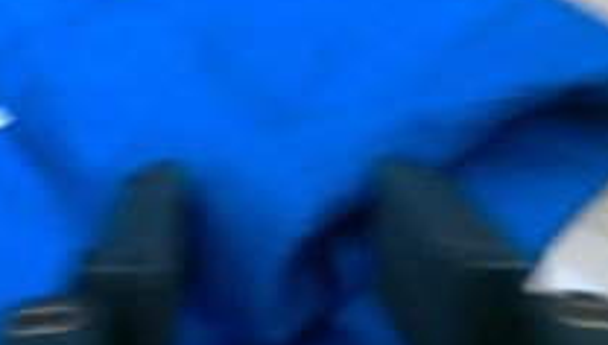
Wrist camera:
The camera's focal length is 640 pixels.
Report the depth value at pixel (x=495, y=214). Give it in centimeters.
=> around 12.2cm
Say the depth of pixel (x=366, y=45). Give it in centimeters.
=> around 14.2cm
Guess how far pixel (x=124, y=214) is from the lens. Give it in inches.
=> around 3.2in
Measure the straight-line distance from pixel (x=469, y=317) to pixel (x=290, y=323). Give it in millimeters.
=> around 32mm
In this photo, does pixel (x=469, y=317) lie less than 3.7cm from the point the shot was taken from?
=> no
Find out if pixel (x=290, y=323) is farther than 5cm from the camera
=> yes
